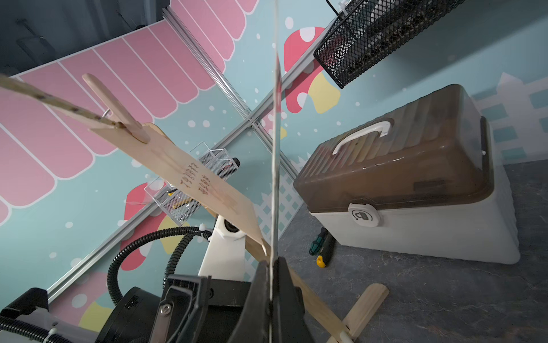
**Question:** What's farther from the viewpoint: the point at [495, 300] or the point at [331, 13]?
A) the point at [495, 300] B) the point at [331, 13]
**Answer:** B) the point at [331, 13]

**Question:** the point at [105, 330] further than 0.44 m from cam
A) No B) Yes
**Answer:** A) No

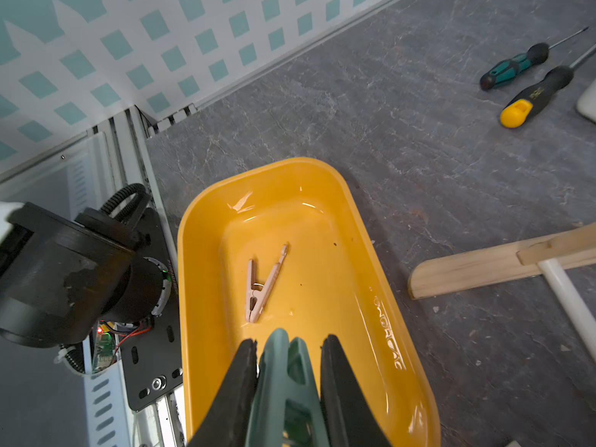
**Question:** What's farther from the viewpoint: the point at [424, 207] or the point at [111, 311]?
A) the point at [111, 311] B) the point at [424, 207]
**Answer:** B) the point at [424, 207]

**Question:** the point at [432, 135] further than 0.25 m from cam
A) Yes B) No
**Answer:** A) Yes

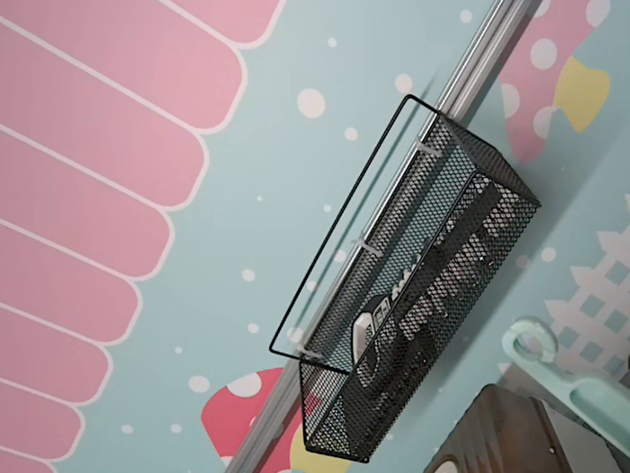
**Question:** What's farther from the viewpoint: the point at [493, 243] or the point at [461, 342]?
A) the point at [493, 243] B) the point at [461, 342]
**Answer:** B) the point at [461, 342]

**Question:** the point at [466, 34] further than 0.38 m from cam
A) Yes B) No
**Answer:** A) Yes

